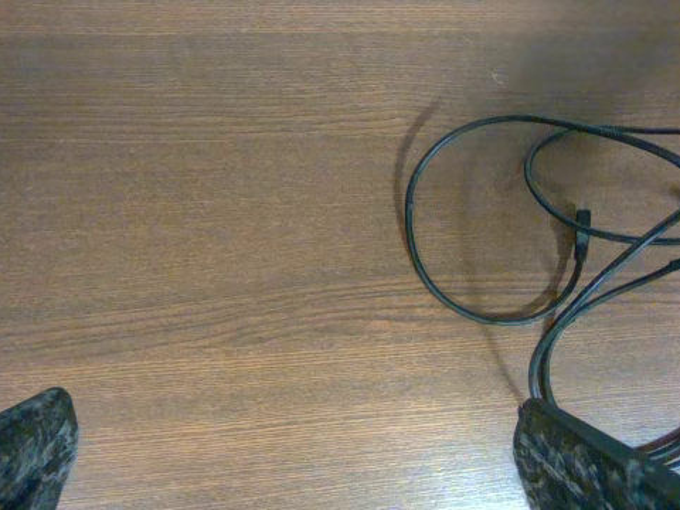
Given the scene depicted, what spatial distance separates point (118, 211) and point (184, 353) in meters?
0.125

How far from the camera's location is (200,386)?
337 millimetres

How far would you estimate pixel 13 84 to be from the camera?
14.31 inches

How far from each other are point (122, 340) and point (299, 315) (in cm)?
13.5

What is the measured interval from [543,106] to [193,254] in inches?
13.69

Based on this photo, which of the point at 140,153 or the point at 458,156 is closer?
the point at 140,153

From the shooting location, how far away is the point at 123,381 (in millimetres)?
328

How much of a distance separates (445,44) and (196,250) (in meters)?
0.302

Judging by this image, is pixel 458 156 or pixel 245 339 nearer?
pixel 245 339

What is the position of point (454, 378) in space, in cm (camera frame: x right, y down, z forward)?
(9.0, 9.8, 37.2)

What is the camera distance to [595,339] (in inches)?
15.77

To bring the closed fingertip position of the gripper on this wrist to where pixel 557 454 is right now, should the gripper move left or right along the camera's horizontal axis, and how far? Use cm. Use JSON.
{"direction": "right", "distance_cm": 4.7}

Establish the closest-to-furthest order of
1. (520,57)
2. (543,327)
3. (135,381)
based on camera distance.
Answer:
(135,381) → (543,327) → (520,57)

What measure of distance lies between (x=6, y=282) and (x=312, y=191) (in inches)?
9.75

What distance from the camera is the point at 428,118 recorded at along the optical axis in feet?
1.384

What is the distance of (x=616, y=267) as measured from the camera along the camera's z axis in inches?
16.05

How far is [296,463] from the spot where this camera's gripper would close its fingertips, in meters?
0.271

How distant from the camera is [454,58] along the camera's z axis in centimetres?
44.1

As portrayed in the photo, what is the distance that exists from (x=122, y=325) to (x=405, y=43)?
35.3 cm

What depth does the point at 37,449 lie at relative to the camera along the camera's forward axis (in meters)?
0.076

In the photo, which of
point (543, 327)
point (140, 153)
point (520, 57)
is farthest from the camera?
point (520, 57)

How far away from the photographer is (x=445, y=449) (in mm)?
358

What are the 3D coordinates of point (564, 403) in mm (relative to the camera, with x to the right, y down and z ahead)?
(180, 120, 383)

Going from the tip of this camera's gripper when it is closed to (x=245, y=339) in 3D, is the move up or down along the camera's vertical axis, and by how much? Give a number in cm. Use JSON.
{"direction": "down", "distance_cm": 3.1}

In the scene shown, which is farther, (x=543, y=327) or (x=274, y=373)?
(x=543, y=327)

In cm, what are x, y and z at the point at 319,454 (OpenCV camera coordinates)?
(-1.6, 14.8, 34.1)

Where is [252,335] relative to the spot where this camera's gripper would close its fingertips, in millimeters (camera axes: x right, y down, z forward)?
(-60, 28, 257)
